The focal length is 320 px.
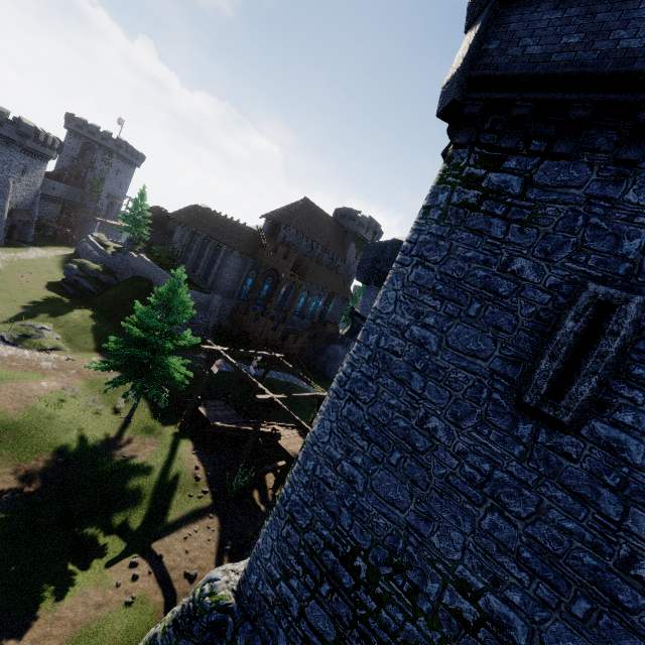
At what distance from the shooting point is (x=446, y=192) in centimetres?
735

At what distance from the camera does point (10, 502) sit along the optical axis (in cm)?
1437

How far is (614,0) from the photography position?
568 cm

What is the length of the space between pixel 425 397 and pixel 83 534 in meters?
17.0

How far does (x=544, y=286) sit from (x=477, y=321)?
1310 millimetres

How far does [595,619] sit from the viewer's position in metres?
4.95

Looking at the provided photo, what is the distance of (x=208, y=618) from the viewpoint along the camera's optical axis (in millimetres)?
8578

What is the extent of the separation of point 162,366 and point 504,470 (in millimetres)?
19538

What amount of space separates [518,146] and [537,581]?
8.05 metres

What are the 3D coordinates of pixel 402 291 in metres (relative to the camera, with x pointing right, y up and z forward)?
(1.88, 0.72, 7.57)

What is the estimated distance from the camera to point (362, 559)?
7.11m

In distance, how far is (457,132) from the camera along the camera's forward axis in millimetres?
7793

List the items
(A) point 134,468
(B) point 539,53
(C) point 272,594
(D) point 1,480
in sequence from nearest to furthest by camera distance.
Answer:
(B) point 539,53, (C) point 272,594, (D) point 1,480, (A) point 134,468

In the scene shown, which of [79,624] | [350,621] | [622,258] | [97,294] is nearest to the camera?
[622,258]

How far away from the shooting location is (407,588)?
6504mm

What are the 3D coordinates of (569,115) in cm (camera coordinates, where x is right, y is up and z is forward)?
(453, 379, 590)

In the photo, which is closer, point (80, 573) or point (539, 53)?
point (539, 53)

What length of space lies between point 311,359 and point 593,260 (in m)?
51.3

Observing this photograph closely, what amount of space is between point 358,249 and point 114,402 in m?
47.0

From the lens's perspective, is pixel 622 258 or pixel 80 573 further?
pixel 80 573

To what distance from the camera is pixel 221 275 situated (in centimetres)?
3909

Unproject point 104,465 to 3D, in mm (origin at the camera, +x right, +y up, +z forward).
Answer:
(-11956, -7814, 17672)

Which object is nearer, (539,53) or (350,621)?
(539,53)
